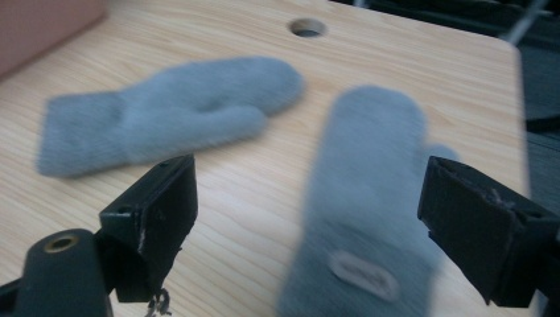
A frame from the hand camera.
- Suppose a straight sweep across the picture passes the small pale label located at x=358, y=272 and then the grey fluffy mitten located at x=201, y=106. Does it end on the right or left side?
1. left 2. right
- 1
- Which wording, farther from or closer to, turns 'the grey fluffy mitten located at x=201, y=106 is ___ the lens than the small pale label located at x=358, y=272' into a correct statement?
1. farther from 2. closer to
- 1
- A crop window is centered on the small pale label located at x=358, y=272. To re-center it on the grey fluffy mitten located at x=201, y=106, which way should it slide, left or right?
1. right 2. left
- 2
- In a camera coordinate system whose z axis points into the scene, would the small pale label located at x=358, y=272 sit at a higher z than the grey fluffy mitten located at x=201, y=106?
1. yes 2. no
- 2
